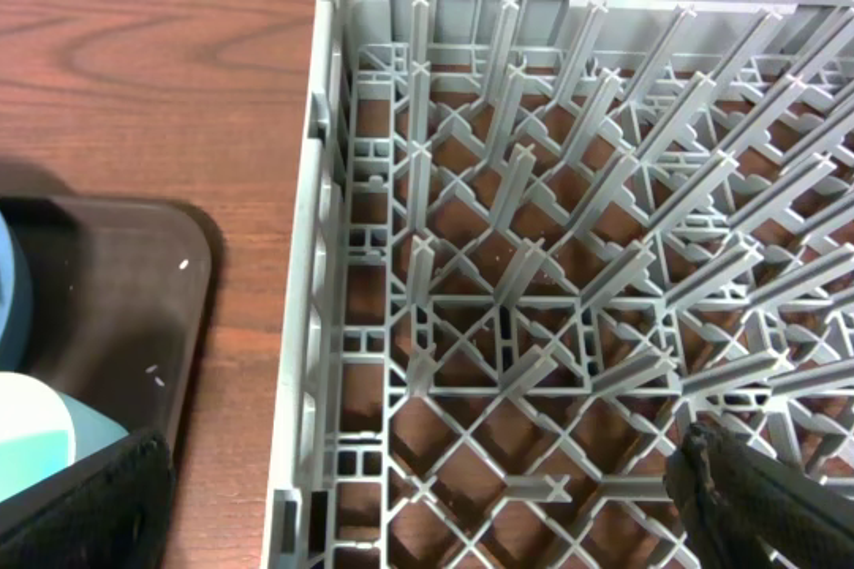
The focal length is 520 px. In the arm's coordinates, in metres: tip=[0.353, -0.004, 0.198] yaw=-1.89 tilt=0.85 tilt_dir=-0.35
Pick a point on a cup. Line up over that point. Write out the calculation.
Cup: at (2, 432)
Going straight down, the gripper lands at: (404, 496)
Error right in the picture ≈ -0.181 m
Error up in the picture ≈ 0.023 m
Picture right, in the arm's axes = (cos(yaw), sin(yaw)) = (cos(-1.89), sin(-1.89)) = (-0.314, -0.949)
Picture up, in the arm's axes = (-sin(yaw), cos(yaw)) = (0.949, -0.314)
Move = error right × picture right + error up × picture up = -0.181 × (-0.314, -0.949) + 0.023 × (0.949, -0.314) = (0.079, 0.165) m
New position = tip + move = (0.353, -0.004) + (0.079, 0.165) = (0.432, 0.161) m
Length of the move = √(0.079² + 0.165²) = 0.183 m
Lined up before the move (within 0.02 m)? 0.183 ≥ 0.02, so no
